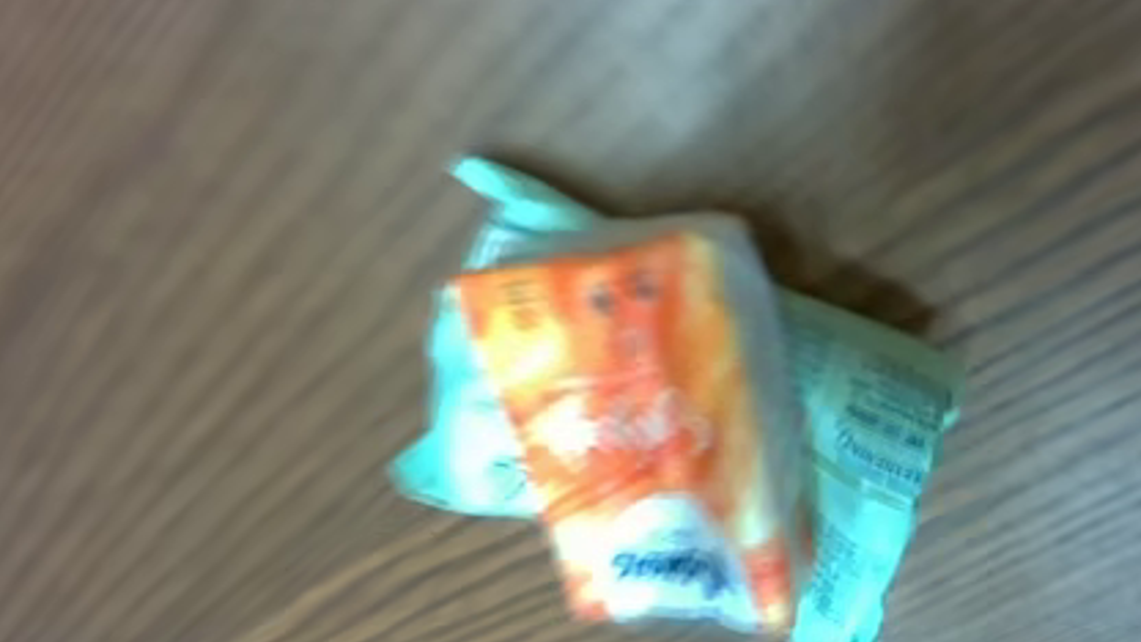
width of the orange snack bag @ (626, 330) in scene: 50 millimeters
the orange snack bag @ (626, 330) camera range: 152 millimeters
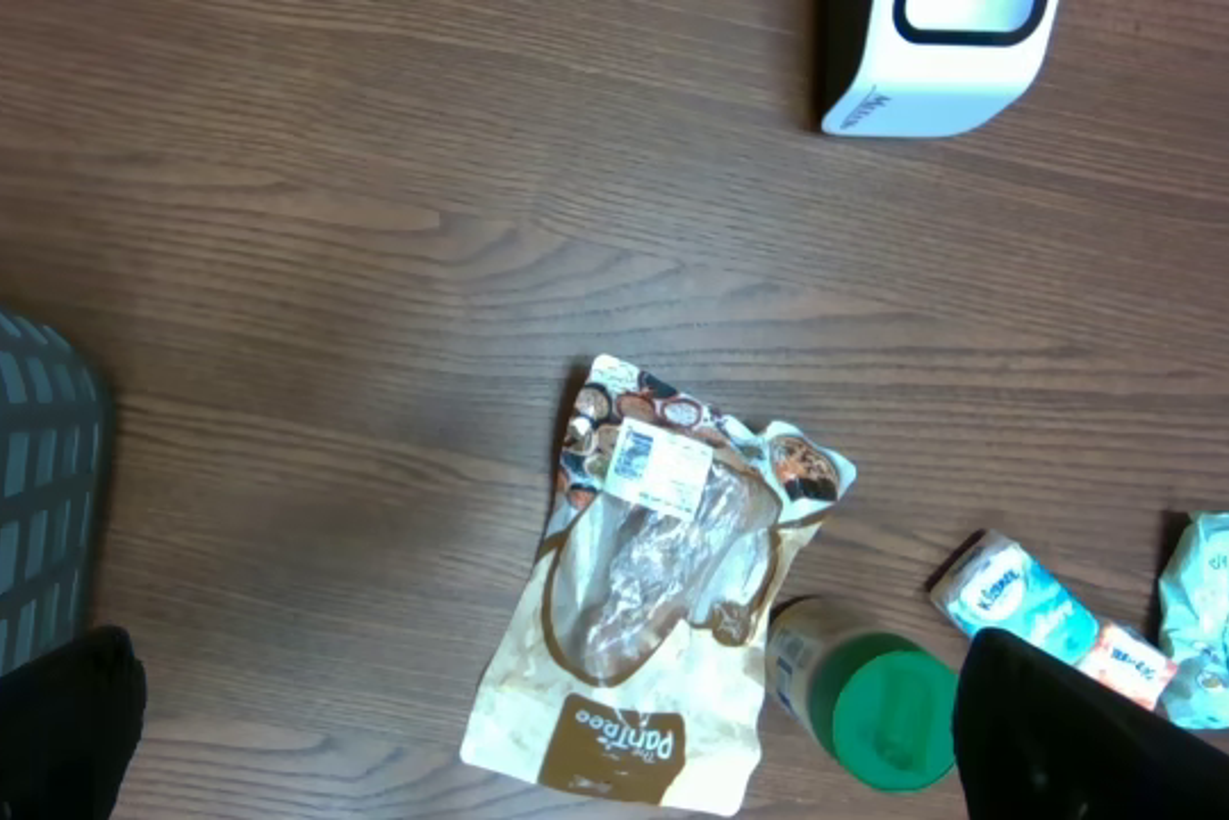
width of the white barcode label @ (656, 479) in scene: 49 millimeters
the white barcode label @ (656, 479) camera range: 369 millimeters
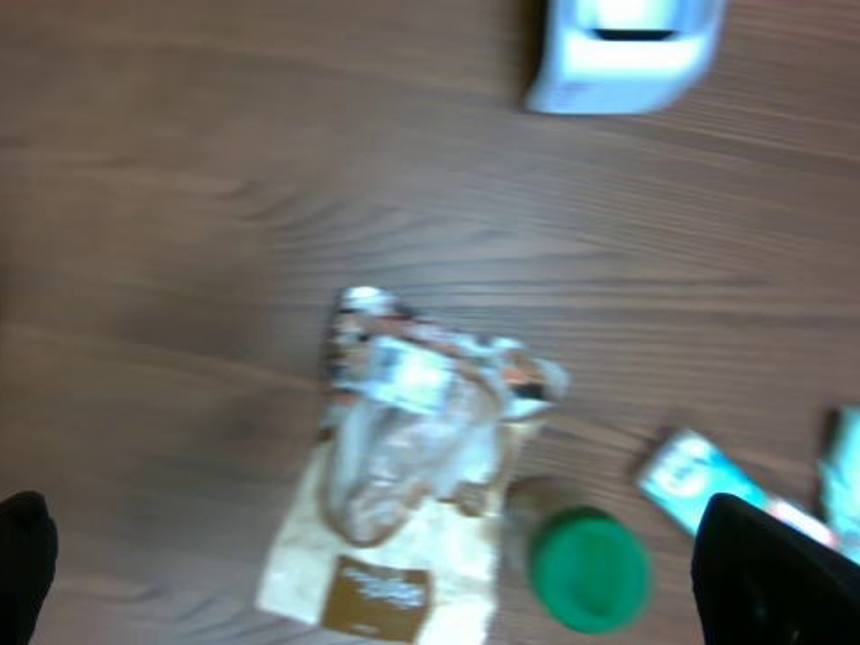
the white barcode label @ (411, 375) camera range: 368 millimeters
